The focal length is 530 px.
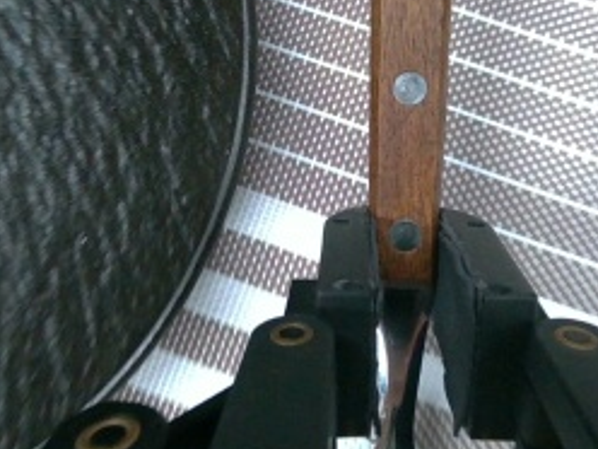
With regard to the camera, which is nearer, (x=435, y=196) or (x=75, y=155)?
(x=435, y=196)

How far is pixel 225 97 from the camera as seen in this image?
0.403ft

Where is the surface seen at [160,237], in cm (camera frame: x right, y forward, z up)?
(-3.2, 12.6, -0.3)

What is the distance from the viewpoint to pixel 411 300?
0.09 m

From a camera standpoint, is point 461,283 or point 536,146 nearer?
point 461,283

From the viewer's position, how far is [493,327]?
0.07m

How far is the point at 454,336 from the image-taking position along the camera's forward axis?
81mm

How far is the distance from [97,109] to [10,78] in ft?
0.09

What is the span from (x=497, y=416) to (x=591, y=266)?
0.237 ft

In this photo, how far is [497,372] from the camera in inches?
2.83

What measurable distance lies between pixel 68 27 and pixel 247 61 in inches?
2.17

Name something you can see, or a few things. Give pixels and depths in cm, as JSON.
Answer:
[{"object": "dark plate", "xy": [22, 187], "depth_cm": 14.1}, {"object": "fork", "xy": [411, 78], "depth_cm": 8.2}]

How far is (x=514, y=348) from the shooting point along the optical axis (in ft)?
0.23

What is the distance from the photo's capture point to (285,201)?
140 millimetres

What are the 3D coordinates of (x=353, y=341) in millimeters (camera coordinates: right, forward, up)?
(8, 74, -16)

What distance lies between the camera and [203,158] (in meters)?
0.12

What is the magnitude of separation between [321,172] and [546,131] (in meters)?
0.06

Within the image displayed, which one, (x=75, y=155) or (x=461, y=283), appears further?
(x=75, y=155)
